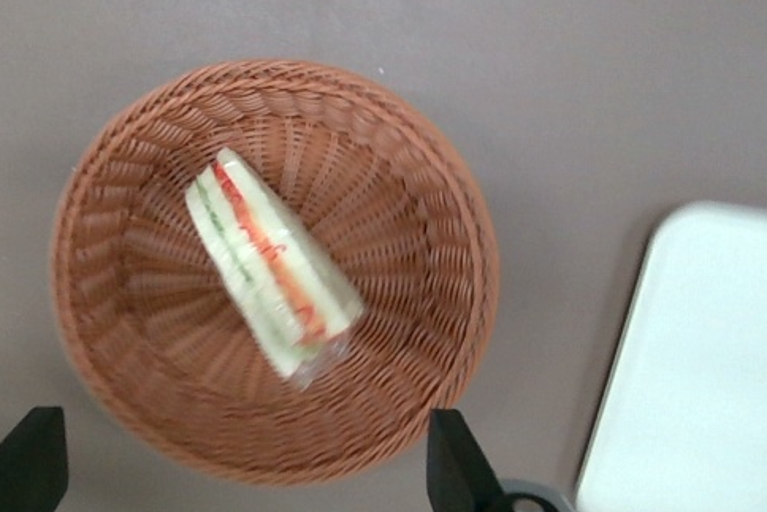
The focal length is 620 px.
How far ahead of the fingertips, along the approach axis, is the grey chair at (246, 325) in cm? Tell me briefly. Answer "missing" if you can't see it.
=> missing
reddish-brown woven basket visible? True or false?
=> true
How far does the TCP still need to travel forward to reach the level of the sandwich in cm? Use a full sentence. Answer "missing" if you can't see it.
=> The sandwich lies ahead of the gripper tips, along the gripper axis, by 19.3 cm.
